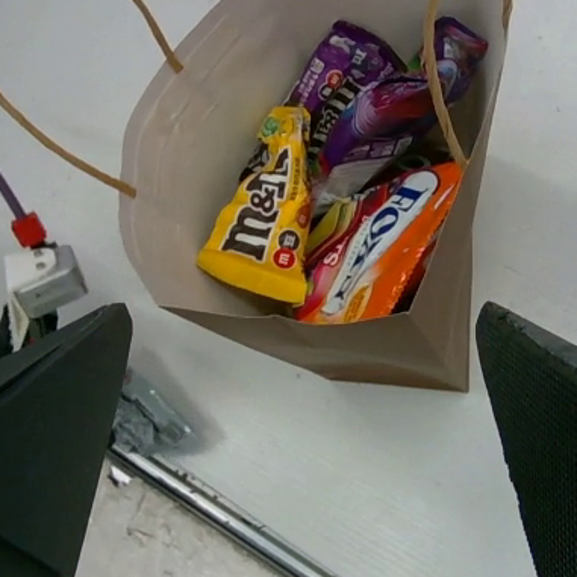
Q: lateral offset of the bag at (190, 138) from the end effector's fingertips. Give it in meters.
Seen from the wrist camera, the bag at (190, 138) is offset from the fingertips by 0.063 m to the left.

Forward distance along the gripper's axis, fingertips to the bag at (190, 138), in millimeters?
Depth-wise, along the approach, the bag at (190, 138) lies in front of the fingers by 170 mm.

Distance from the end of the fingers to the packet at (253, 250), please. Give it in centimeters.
Distance from the claw tips to the packet at (253, 250) is estimated at 18.2 cm.

